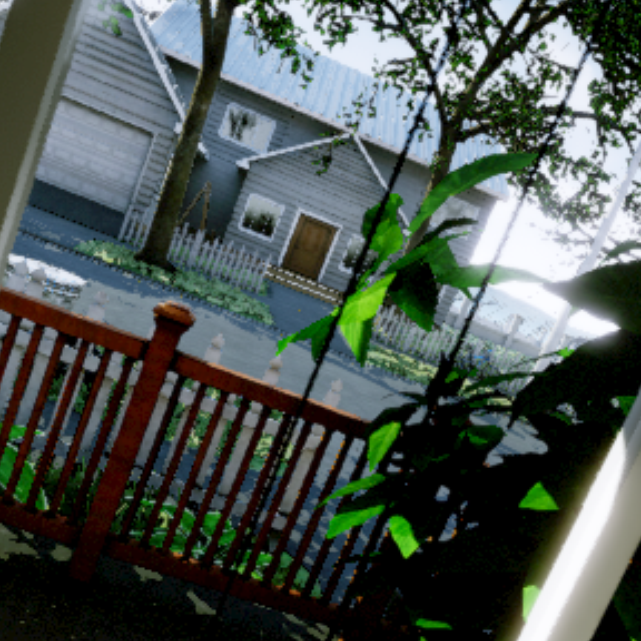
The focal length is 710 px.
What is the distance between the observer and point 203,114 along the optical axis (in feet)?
54.0

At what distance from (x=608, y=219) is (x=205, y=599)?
15.7 meters

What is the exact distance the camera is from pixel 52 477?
4.25 m

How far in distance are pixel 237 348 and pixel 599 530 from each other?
1097cm

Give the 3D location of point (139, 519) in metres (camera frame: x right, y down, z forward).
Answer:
(-1.06, 1.17, 4.04)

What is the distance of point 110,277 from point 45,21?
13558 mm

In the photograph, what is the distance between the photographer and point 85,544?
101 inches

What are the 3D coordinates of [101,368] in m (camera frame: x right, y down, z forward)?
(-0.78, 0.18, 2.52)

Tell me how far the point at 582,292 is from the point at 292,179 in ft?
83.1

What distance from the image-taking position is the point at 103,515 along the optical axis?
2.56 meters

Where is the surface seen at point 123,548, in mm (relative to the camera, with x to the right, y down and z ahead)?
(-740, 866, 2602)

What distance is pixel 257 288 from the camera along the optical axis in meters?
19.8

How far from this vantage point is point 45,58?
657 millimetres

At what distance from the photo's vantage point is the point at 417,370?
57.5ft

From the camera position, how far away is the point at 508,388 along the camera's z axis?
20.9 m

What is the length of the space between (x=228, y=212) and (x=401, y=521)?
27.9m

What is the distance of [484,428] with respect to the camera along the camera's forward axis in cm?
253

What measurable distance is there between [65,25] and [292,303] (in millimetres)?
20008
